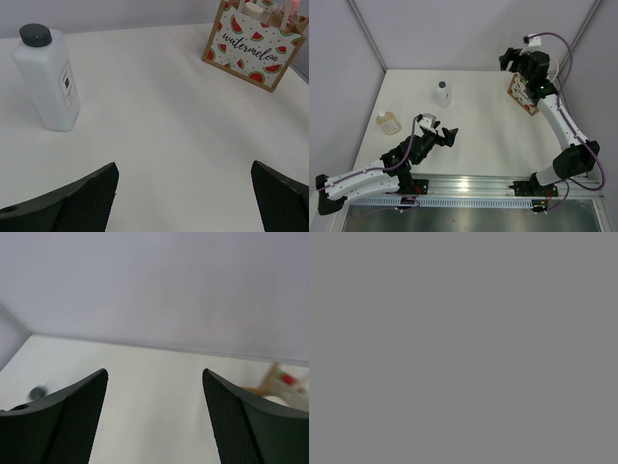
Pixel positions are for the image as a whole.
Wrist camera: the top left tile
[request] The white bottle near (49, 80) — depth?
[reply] 30.7 cm
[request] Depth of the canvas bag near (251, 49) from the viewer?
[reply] 53.7 cm
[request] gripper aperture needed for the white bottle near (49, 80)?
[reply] 7.0 cm
